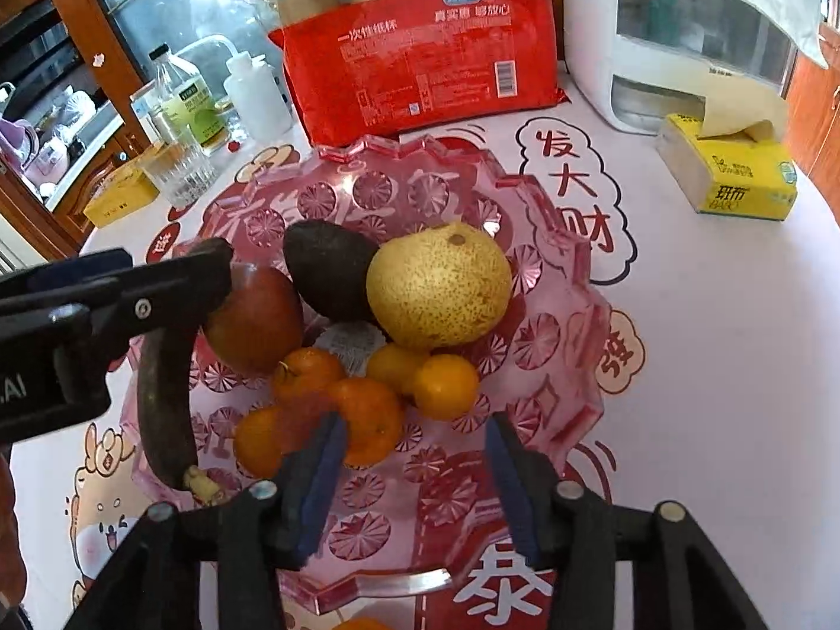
If the orange at (448, 382) is ranked as more distant from the camera than the red package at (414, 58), is that ranking wrong or correct?

wrong

Suppose scene points in front of the lens get negative z values. Which object's z is the minimum of the two, the orange at (448, 382) or the red package?

the red package

